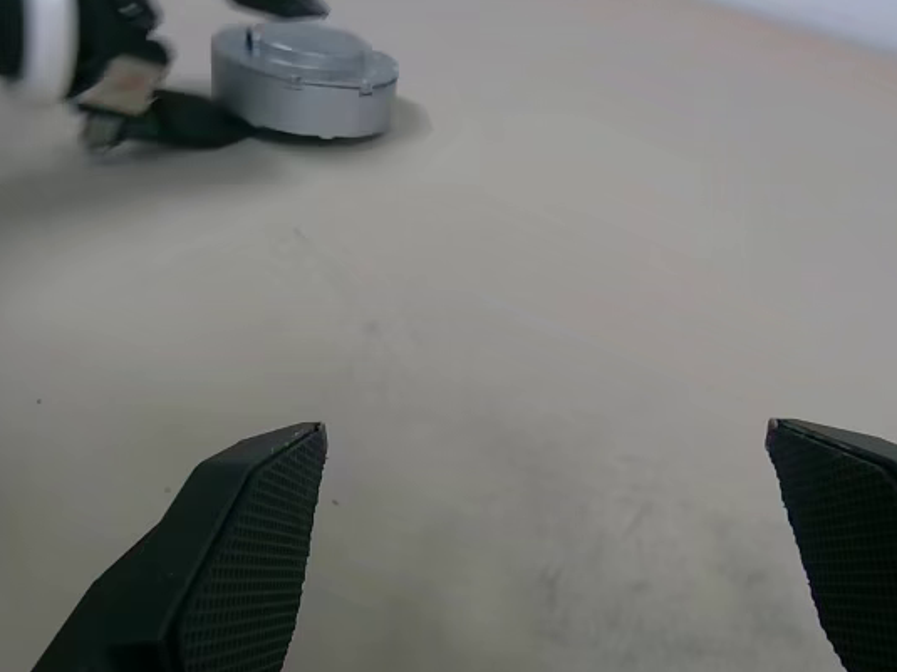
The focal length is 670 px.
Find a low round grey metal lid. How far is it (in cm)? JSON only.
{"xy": [307, 79], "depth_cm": 29.9}
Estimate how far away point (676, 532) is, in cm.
17.2
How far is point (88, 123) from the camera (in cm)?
26.3
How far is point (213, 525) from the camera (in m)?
0.07
